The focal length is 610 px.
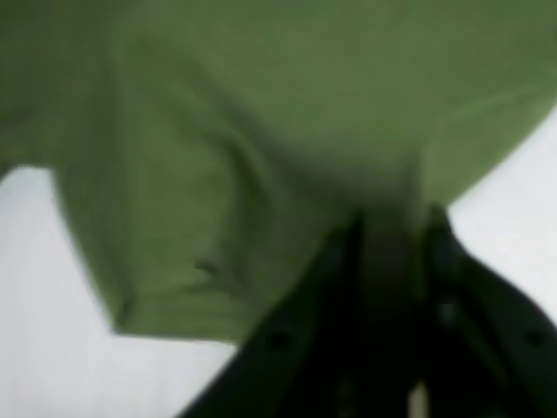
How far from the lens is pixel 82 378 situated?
0.718 feet

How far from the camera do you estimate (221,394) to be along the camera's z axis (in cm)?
7.4

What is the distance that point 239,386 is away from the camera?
7.5 centimetres

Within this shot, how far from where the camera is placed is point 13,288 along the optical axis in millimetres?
240

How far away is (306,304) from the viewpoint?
91mm

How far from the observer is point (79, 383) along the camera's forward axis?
220 millimetres
